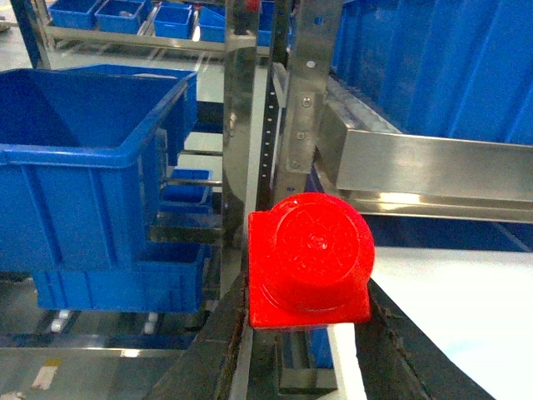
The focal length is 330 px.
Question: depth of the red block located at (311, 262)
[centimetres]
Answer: 7.4

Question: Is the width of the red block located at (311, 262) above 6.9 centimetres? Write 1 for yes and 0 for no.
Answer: 0

